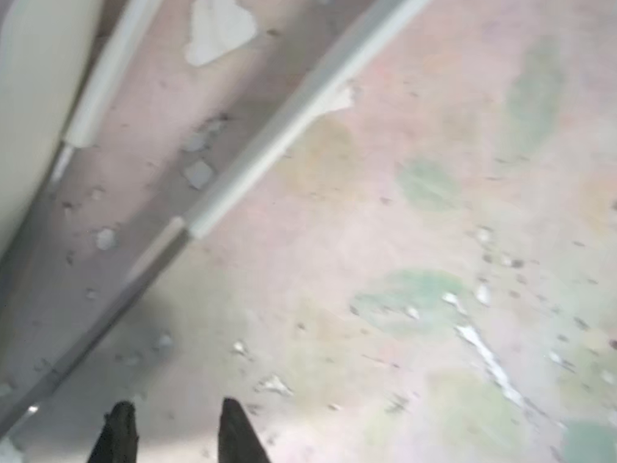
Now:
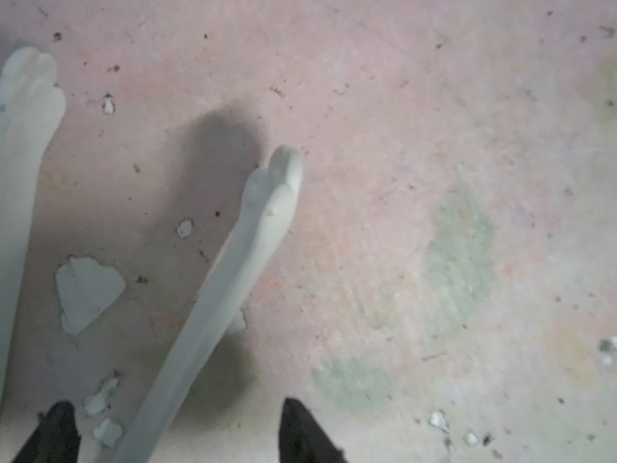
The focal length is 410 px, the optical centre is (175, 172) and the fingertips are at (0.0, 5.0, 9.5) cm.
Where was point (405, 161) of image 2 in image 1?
[514, 1]
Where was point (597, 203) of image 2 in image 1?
out of view
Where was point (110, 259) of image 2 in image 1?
[250, 3]
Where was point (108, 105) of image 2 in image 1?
out of view
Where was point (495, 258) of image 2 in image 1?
[560, 106]
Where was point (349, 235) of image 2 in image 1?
[457, 49]
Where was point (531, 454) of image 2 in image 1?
[546, 285]
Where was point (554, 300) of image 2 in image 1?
[592, 156]
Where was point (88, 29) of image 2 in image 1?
out of view
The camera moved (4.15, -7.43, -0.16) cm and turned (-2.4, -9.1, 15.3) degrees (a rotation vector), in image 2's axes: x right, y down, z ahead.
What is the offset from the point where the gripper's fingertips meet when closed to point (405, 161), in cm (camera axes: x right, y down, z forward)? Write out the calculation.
Same point in image 1: (514, 1)
Lens distortion: small
Corrected for the turn = (514, 1) rotated by (2.4, 9.1, -15.3) degrees = (577, -158)
Shift in y = -158 - 161 = -319 px
Pixels from centre = -158 - 172 = -330 px
Depth = (focal length · move down - pixels from centre · move ahead) / shift = (410 · (-7.43) - (-330) · (-0.16)) / (-319) = (-3046.3 - 52.8) / (-319) = -3099.1 / (-319) = 9.7 cm
Right of the camera = (x - centre x) · depth / focal length = (405 - 175) · 9.7 / 410 = 5.4 cm
Down from the camera = (y - centre y) · depth / focal length = (161 - 172) · 9.7 / 410 = -0.3 cm
From the fingertips = (right, down, depth) - fingertips = (5.4, -0.3, 9.7) - (0.0, 5.0, 9.5) = (5.4, -5.3, 0.2) cm
Between the fingers? no
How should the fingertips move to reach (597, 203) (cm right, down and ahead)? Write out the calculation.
Same point in image 1: out of view, so can't triangulate
Depth ≈ 10.0 cm
Right of the camera = (x - centre x) · depth / focal length = (597 - 175) · 10.0 / 410 = 10.3 cm
Down from the camera = (y - centre y) · depth / focal length = (203 - 172) · 10.0 / 410 = 0.8 cm
From the fingertips = (right, down, depth) - fingertips = (10.3, 0.8, 10.0) - (0.0, 5.0, 9.5) = (10.3, -4.2, 0.5) cm
Between the fingers? no
